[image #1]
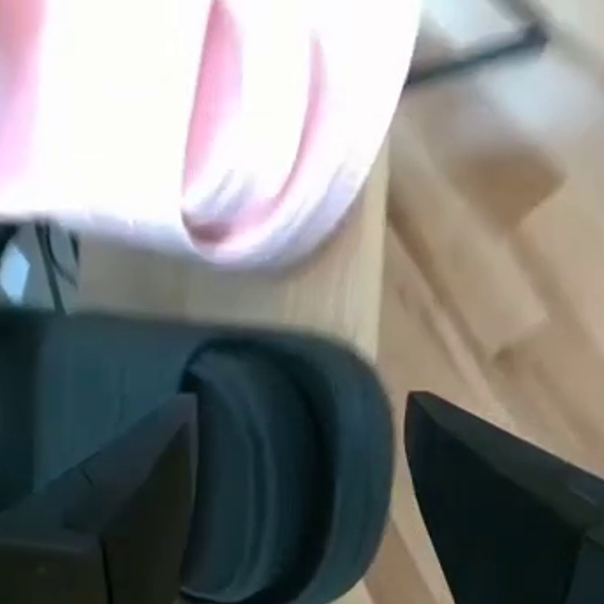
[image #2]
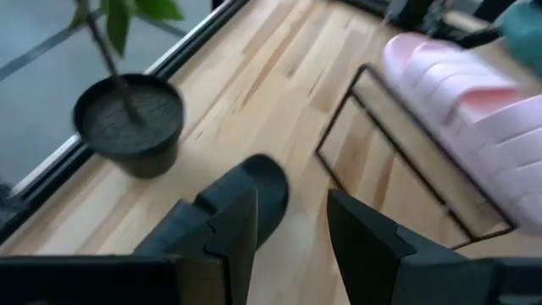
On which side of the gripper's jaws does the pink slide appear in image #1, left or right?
left
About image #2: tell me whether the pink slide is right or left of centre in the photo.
right
